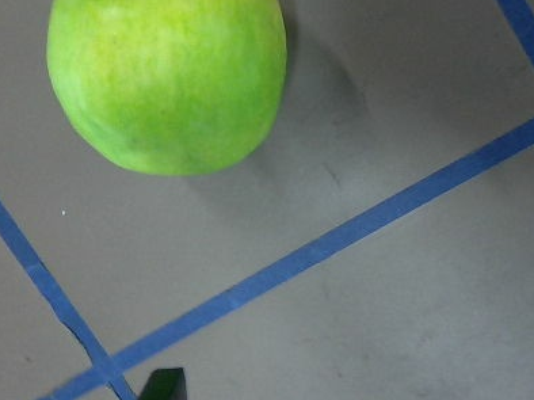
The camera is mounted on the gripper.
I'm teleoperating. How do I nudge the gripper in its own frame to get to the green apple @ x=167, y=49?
5.9 centimetres left, 8.5 centimetres up and 3.7 centimetres forward

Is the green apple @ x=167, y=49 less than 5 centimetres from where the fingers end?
no

